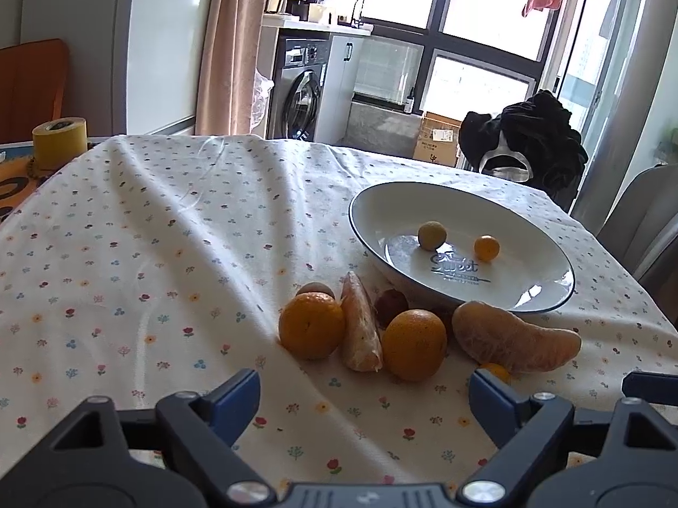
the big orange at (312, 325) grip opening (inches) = 1.5
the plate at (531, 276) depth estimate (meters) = 0.347
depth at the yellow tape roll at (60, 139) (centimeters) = 36.8
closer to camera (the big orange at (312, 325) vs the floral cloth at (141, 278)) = big orange
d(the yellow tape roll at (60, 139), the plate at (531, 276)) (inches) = 21.9
